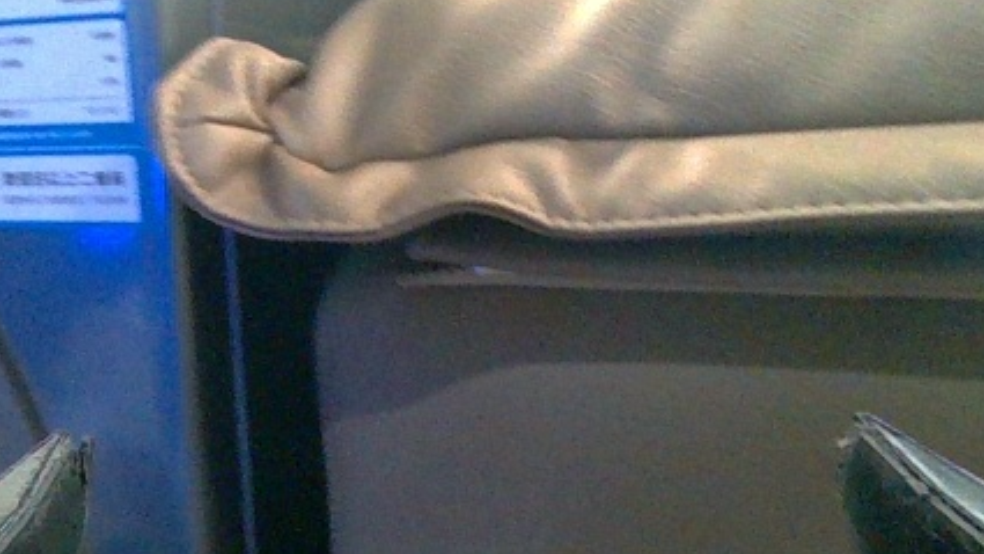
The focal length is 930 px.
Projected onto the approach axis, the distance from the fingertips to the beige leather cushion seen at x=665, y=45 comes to 15.2 cm.
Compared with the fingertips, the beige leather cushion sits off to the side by 6.8 cm right.
